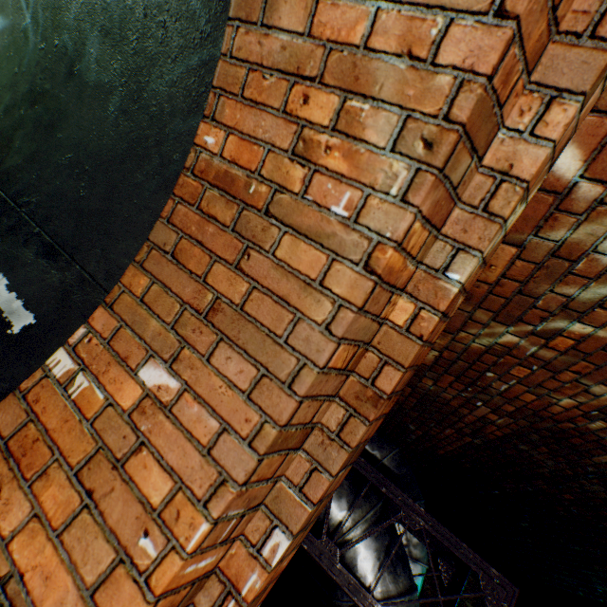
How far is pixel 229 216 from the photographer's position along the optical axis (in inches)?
33.6

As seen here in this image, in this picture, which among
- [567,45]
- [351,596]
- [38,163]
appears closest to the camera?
[567,45]

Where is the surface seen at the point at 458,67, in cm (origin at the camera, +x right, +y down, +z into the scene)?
(29, -44, 57)

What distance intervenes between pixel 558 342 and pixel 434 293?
1607mm

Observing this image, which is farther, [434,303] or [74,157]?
[74,157]

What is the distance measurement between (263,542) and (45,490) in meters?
0.58

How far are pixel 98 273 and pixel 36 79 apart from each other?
7.35 ft

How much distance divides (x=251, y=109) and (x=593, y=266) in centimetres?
168

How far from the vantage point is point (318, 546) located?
6.64 feet

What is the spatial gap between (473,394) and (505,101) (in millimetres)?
2769

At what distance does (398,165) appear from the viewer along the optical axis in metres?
0.65

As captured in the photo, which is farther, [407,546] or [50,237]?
[407,546]

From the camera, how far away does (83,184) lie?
226cm

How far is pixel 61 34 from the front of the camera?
2.47m

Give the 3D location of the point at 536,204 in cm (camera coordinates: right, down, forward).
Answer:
(104, -44, 135)

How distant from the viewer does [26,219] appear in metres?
2.31

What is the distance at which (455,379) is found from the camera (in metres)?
2.80

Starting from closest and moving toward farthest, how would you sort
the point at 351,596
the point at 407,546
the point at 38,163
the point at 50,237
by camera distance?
1. the point at 351,596
2. the point at 50,237
3. the point at 38,163
4. the point at 407,546

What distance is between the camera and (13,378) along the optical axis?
167cm

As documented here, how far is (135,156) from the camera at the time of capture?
82.0 inches

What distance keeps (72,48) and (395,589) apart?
15.1 feet

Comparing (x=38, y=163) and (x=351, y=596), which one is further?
(x=38, y=163)

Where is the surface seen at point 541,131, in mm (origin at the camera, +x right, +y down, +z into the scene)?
(575, -417, 735)
